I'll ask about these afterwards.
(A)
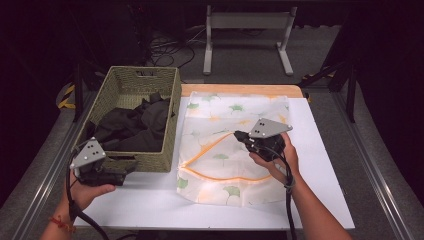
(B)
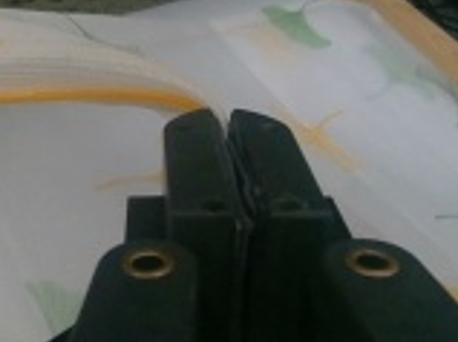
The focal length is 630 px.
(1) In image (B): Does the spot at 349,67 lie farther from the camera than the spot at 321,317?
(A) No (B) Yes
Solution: B
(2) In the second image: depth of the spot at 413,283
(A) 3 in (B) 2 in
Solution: A
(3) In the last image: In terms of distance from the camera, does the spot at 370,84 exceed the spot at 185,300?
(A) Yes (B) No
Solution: A
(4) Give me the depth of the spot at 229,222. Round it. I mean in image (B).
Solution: 3 in
